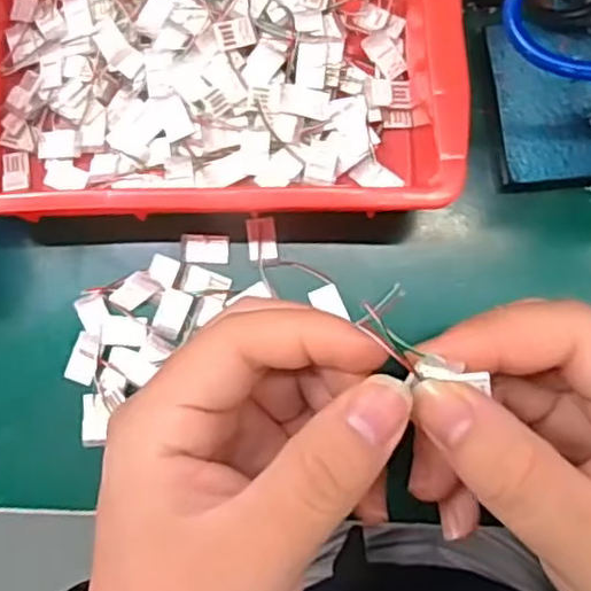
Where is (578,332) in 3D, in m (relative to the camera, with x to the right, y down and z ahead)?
(0.076, 0.008, 0.209)

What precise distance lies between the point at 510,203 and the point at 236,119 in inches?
4.58

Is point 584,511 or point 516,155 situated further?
point 516,155

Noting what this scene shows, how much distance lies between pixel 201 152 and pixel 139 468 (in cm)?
13.4

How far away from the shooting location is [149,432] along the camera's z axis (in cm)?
21.2

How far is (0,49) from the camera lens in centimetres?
28.7

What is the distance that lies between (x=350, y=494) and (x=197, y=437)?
4.6cm

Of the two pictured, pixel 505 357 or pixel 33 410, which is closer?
pixel 505 357

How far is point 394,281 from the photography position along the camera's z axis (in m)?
0.299

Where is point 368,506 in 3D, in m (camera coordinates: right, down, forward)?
(0.021, 0.063, 0.243)

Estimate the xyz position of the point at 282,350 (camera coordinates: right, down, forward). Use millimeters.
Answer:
(-4, 15, 216)

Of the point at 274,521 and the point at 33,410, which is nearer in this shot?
the point at 274,521

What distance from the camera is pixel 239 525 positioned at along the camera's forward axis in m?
0.200

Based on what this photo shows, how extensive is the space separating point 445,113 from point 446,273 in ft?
0.258

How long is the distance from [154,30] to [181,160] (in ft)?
0.188

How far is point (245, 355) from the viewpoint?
216mm

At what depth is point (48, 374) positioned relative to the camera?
0.302 meters

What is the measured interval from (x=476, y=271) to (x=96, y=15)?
191 mm

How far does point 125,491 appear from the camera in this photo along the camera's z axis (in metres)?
0.212

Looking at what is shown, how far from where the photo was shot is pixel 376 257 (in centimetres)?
30.1

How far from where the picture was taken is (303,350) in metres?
0.217
